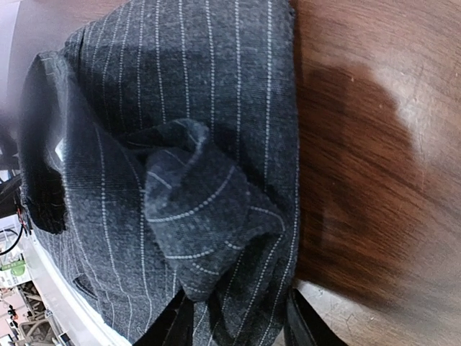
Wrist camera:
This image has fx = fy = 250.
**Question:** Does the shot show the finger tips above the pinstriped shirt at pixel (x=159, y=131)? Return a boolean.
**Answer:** False

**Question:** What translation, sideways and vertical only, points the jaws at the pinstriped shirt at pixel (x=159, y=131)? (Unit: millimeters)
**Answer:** 32 millimeters left; 63 millimeters up

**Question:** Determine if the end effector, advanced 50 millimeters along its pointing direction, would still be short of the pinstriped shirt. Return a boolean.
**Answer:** False

